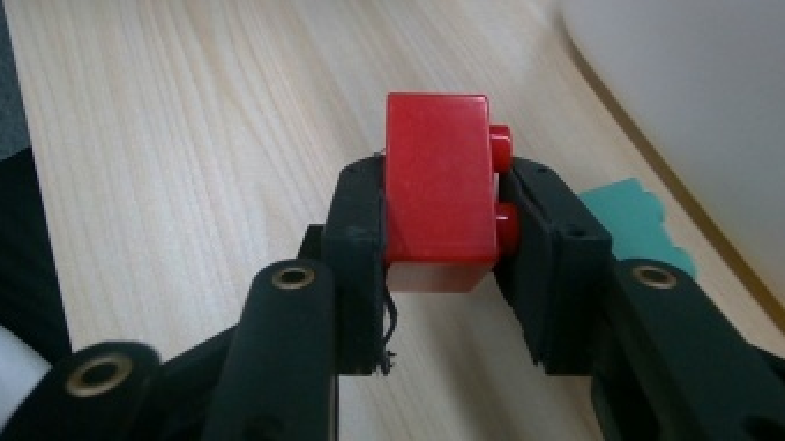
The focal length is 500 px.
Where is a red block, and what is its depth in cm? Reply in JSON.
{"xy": [449, 151], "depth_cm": 9.5}
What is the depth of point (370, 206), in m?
0.083
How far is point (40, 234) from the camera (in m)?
0.232
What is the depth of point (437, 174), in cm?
9.3
